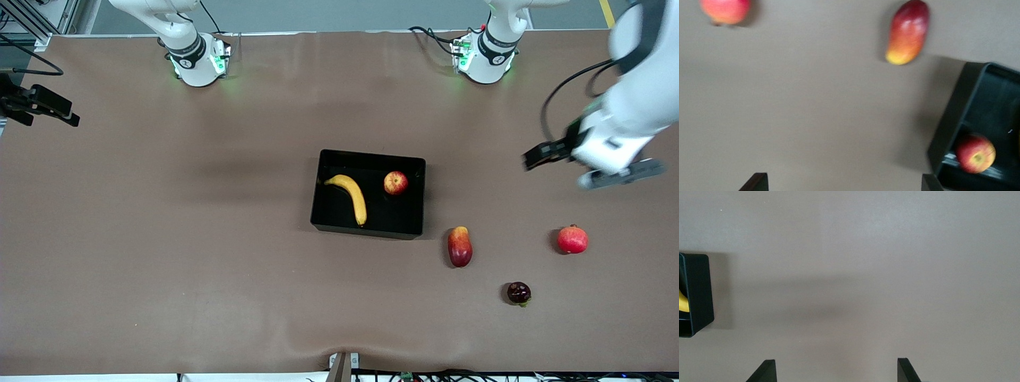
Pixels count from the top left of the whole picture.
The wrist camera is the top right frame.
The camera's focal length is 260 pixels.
<question>distance from the box seen at [960, 116] to the apple seen at [975, 154]? No need to be exact. Tell me briefly.</question>
<answer>approx 10 centimetres</answer>
<question>Set the gripper width for the apple seen at [975, 154]: how wide is it? No need to be exact. Tell me briefly.</question>
<answer>Maybe 7 centimetres.</answer>
<question>What's the depth of the apple seen at [975, 154] in this frame? No need to be exact. Tell me briefly.</question>
<answer>Its depth is about 49 centimetres.</answer>
<question>what depth is the box seen at [960, 116] at
No need to be exact. Tell me briefly.</question>
<answer>Roughly 45 centimetres from the viewpoint.</answer>
